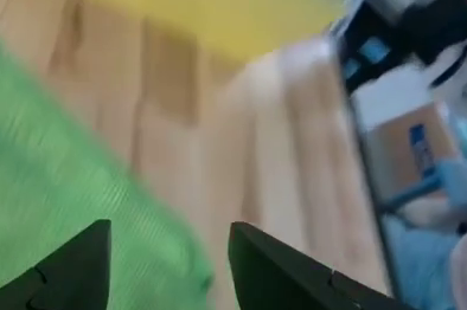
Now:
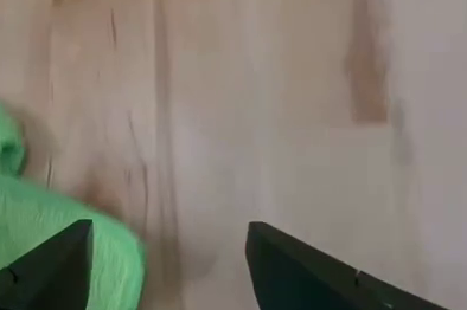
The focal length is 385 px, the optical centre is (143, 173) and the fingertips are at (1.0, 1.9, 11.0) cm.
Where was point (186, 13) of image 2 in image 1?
[155, 138]
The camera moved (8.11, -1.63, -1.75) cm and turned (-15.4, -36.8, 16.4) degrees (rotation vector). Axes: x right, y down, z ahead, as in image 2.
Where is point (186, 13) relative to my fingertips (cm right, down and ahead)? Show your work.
In image 1: (155, 138)
Lens distortion: small
Without the rotation = (155, 138) rotated by (15.4, 36.8, -16.4) degrees = (425, -48)
Parallax in x = 425 - 186 = 239 px
Pixels from centre = 425 - 143 = 282 px
Depth = (focal length × move right - pixels from centre × move ahead) / parallax = (385 × 8.11 - 282 × (-1.75)) / 239 = (3122.35 - (-493.5)) / 239 = 3615.85 / 239 = 15.1 cm
Right of the camera = (x - centre x) × depth / focal length = (186 - 143) × 15.1 / 385 = 1.7 cm
Down from the camera = (y - centre y) × depth / focal length = (13 - 173) × 15.1 / 385 = -6.3 cm
From the fingertips = (right, down, depth) - fingertips = (1.7, -6.3, 15.1) - (1.0, 1.9, 11.0) = (0.7, -8.2, 4.1) cm
Between the fingers? no
